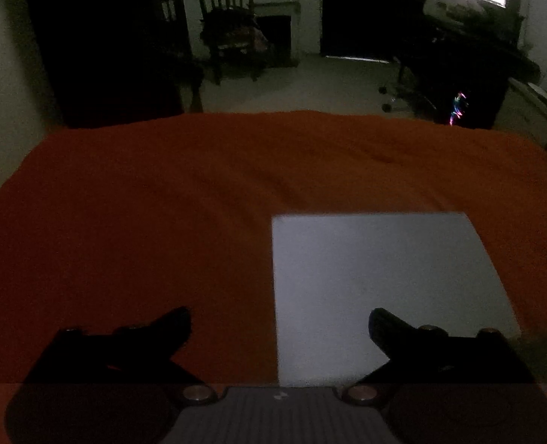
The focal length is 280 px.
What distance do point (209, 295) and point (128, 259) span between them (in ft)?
0.530

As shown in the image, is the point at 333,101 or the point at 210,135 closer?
the point at 210,135

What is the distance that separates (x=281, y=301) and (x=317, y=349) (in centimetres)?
7.7

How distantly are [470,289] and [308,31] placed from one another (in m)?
2.630

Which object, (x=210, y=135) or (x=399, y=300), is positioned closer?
(x=399, y=300)

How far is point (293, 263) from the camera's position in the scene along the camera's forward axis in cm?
37.5

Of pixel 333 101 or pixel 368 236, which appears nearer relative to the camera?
pixel 368 236

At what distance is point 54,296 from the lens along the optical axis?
0.361m

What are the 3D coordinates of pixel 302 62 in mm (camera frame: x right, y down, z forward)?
(278, -1609, 2504)

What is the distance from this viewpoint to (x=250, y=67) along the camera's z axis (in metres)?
2.407

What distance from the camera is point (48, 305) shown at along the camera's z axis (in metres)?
0.349

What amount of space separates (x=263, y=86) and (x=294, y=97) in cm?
35.6

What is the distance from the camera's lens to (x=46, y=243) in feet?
1.437

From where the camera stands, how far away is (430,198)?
47.4 cm

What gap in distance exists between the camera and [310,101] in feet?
6.687

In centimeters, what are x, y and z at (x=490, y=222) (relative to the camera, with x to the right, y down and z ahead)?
(42.1, -1.1, 43.0)

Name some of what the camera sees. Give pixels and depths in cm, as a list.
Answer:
- white flat sheet (381, 284): 33.5 cm
- wooden chair (226, 47): 223.1 cm
- orange cloth (151, 217): 47.0 cm

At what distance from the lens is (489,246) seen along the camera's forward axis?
0.391 m
